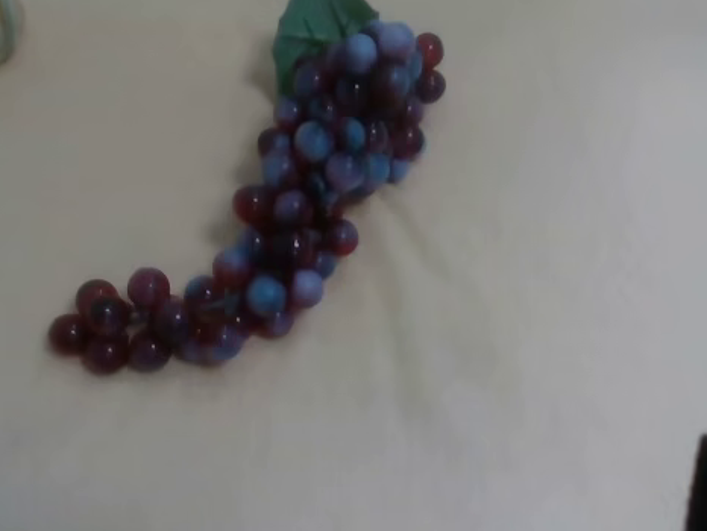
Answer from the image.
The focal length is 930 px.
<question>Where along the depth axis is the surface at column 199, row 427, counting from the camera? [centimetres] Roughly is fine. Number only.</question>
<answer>40</answer>
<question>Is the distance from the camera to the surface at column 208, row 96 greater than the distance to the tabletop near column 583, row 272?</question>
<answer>Yes</answer>
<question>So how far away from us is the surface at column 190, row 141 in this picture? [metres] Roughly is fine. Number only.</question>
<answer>0.50</answer>
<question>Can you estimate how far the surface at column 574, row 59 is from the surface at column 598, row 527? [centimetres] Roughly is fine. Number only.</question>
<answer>28</answer>
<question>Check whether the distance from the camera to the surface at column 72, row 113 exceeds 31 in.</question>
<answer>No</answer>
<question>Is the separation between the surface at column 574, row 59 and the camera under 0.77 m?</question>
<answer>Yes</answer>
